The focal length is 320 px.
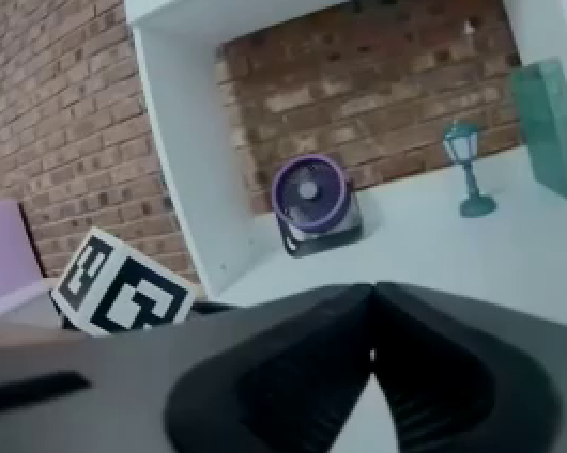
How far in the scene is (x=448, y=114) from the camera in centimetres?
64.3

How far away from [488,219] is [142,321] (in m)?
0.531

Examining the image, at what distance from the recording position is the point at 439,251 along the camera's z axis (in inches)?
18.93

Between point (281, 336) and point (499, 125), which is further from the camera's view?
point (499, 125)

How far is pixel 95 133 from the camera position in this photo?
98.6cm

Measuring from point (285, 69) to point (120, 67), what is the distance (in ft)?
1.727

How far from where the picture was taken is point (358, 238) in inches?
25.34

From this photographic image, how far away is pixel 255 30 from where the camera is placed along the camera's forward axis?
663 millimetres

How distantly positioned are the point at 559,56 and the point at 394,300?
0.529 metres

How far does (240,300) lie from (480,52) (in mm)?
726

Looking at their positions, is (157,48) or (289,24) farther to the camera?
(289,24)

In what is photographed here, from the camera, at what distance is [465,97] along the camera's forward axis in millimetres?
616

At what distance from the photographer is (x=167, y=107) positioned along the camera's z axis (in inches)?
22.39

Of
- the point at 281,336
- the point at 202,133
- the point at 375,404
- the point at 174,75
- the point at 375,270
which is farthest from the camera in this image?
the point at 202,133

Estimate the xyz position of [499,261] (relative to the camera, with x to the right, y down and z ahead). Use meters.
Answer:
(0.280, 0.064, 0.380)

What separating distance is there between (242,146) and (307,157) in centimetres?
25.1

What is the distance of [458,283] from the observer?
0.385m

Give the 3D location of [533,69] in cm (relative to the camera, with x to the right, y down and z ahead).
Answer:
(40.4, -23.8, 37.4)

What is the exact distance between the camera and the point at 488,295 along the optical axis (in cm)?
33.4

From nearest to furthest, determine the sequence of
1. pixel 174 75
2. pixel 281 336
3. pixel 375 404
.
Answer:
pixel 281 336
pixel 375 404
pixel 174 75

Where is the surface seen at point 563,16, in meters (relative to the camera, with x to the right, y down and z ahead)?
(0.394, -0.281, 0.274)

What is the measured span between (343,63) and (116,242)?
643 mm

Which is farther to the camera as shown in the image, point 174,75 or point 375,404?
point 174,75
